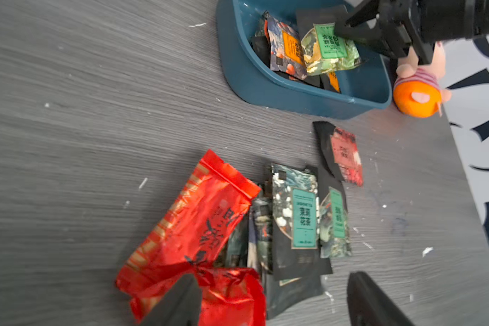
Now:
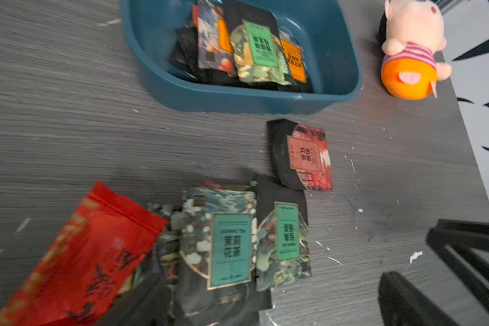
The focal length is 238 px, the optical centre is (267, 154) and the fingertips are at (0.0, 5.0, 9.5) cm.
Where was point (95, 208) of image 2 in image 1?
[206, 172]
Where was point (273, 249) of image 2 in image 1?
[330, 225]
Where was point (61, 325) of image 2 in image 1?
[180, 268]
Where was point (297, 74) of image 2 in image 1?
[334, 84]
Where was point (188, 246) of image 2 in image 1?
[277, 211]
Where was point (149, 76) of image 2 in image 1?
[243, 66]
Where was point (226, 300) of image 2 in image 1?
[302, 260]
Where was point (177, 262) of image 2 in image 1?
[269, 223]
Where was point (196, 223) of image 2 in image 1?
[281, 193]
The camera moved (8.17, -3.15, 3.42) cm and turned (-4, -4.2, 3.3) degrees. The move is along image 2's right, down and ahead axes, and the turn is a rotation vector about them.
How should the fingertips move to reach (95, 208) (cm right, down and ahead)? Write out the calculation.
Match in image 1: (206, 172)
Lens distortion: small
Without the rotation = (206, 172) rotated by (4, 4.2, -3.3) degrees = (225, 158)
Disparity in x = 225 - 95 = 130 px
Pixels from centre = 225 - 267 = -42 px
Depth = (focal length * move right - pixels from centre * move ahead) / disparity = (238 * 8.17 - (-42) * 3.42) / 130 = (1944.46 - (-143.64)) / 130 = 2088.1 / 130 = 16.1 cm
Right of the camera ~ -11.7 cm
Down from the camera ~ 3.4 cm
From the fingertips = (right, down, depth) - fingertips = (-11.7, 3.4, 16.1) - (0.0, 5.0, 9.5) = (-11.7, -1.6, 6.6) cm
If I closed now, would that point be between the fingertips? no
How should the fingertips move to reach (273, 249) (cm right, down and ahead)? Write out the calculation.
Match in image 1: (330, 225)
Lens distortion: small
Without the rotation = (330, 225) rotated by (4, 4.2, -3.3) degrees = (351, 204)
Disparity in x = 351 - 273 = 78 px
Pixels from centre = 351 - 267 = 84 px
Depth = (focal length * move right - pixels from centre * move ahead) / disparity = (238 * 8.17 - 84 * 3.42) / 78 = (1944.46 - 287.28) / 78 = 1657.18 / 78 = 21.2 cm
Right of the camera ~ 0.6 cm
Down from the camera ~ 7.9 cm
From the fingertips = (right, down, depth) - fingertips = (0.6, 7.9, 21.2) - (0.0, 5.0, 9.5) = (0.6, 2.9, 11.7) cm
If I closed now, would that point be between the fingertips? no
